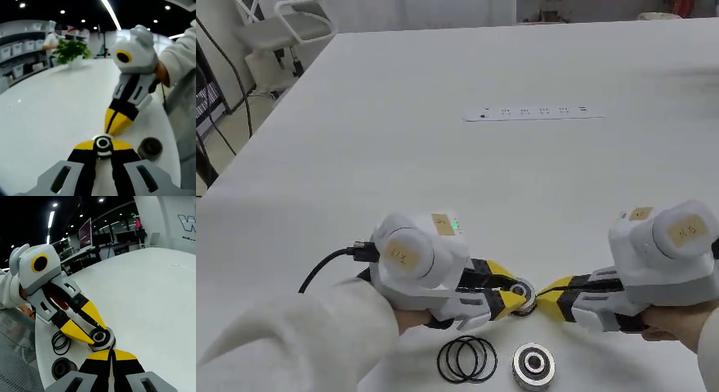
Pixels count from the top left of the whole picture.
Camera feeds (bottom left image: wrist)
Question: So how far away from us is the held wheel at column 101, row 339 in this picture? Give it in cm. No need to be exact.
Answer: The depth is 12 centimetres.

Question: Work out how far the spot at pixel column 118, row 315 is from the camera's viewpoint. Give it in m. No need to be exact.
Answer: I'd say 0.17 metres.

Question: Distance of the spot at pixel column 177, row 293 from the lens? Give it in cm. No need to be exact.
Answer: Looks like 17 centimetres.

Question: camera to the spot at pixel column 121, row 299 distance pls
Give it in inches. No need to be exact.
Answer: Estimated at 8 inches.

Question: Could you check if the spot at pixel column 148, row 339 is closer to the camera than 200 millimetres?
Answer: Yes.

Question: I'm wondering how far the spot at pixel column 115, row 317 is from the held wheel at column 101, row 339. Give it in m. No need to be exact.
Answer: I'd say 0.06 metres.

